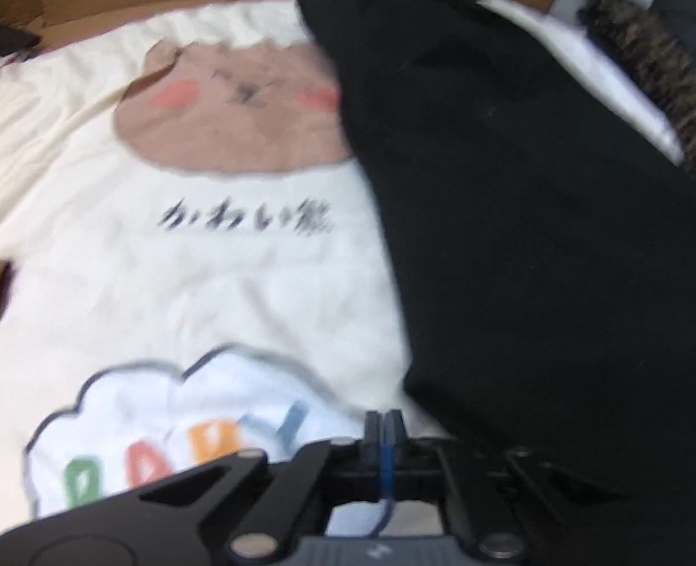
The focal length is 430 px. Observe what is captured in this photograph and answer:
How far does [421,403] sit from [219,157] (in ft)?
0.66

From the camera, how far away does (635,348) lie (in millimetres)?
227

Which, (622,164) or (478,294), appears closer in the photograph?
(478,294)

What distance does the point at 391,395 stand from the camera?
0.656 ft

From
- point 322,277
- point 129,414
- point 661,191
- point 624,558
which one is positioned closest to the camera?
point 624,558

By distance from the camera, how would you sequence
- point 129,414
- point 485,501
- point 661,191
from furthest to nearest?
1. point 661,191
2. point 129,414
3. point 485,501

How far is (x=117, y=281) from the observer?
0.709ft

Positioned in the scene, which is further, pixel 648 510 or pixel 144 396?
pixel 144 396

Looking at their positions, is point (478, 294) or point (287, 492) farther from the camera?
point (478, 294)

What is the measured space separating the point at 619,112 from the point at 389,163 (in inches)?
11.65

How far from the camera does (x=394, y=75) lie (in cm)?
30.9

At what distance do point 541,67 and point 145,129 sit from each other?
35.0 cm

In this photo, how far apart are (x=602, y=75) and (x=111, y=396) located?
55.5 cm

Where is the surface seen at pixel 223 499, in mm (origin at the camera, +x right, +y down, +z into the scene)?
(-24, 40, 71)

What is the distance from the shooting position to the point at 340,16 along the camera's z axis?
0.33 meters

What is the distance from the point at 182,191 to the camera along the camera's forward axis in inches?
9.93

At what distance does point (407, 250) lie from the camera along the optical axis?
0.23 meters

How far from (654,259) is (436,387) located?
8.74 inches

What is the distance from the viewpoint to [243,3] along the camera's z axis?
40.0cm

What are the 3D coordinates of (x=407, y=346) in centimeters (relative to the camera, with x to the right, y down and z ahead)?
(3.0, 3.2, 21.2)

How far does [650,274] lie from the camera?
263 mm

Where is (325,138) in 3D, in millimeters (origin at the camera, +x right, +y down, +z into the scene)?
(-17, -101, 288)

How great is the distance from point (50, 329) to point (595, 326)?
32.2 centimetres
